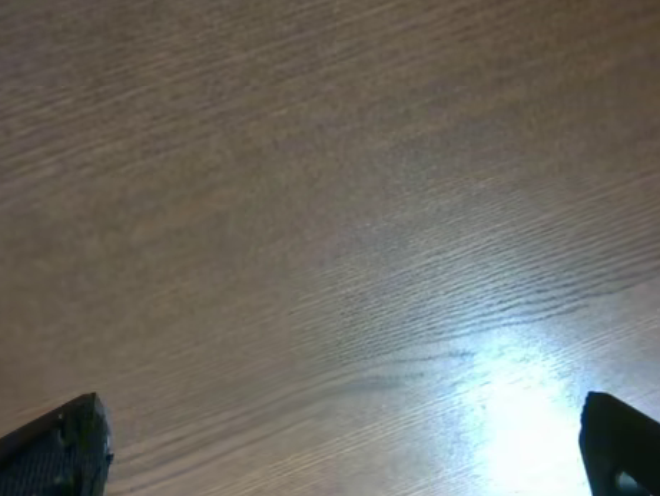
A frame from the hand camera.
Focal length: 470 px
Could you tell me how far apart point column 556, row 76 and point column 324, row 89 really are?
(a) 8 inches
(b) 3 inches
(c) 13 inches
(d) 5 inches
d
Does point column 291, row 298 lie beyond 16 inches of the camera?
(a) Yes
(b) No
b
distance from camera to point column 241, row 63?
(a) 4 inches
(b) 6 inches
(c) 9 inches
c
Tell me the distance between the camera and point column 414, row 103.
(a) 5 inches
(b) 3 inches
(c) 2 inches
(d) 10 inches
d
what is distance of point column 258, row 232 to the camera
(a) 17 inches
(b) 29 inches
(c) 50 inches
(d) 10 inches
d
Find the real distance, not the image one, between point column 258, row 232 and point column 524, row 297.
(a) 6 inches
(b) 4 inches
a
